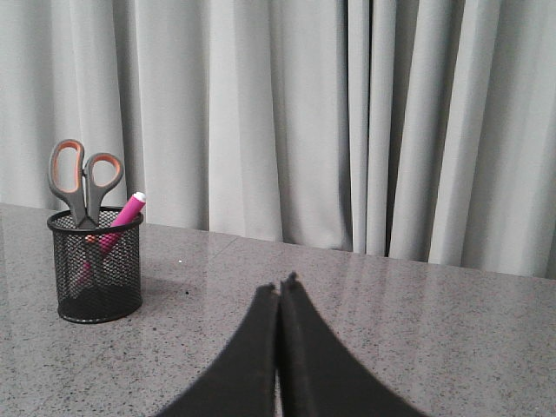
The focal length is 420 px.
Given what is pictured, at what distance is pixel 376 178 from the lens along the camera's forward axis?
0.65m

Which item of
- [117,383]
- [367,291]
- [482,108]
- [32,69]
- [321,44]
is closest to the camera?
[117,383]

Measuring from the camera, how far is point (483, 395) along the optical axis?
34.7 centimetres

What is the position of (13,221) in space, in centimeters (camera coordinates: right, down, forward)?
(-44.6, 3.6, 71.5)

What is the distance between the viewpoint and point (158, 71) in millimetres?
682

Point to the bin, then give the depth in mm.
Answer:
(95, 265), 420 mm

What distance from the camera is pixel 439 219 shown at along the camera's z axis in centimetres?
64.0

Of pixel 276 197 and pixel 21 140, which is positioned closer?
pixel 276 197

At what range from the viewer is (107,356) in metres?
0.37

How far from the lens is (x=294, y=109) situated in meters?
0.68

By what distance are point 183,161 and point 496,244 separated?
20.14 inches

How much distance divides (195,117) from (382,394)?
0.69 m

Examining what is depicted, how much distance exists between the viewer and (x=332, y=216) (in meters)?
0.70

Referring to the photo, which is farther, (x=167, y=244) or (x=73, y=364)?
(x=167, y=244)

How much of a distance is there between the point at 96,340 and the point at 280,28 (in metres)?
0.51

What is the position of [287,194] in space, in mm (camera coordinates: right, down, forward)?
(10, -9, 716)

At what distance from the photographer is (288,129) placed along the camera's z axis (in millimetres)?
693

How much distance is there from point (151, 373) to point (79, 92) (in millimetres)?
531
